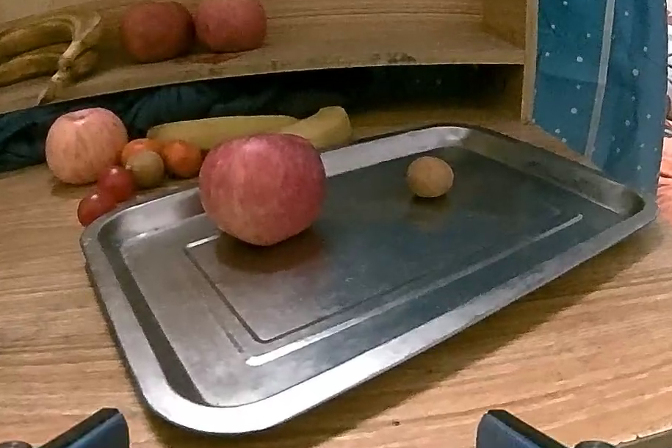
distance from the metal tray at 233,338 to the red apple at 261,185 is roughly 3 inches
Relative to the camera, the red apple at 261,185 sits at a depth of 10 inches.
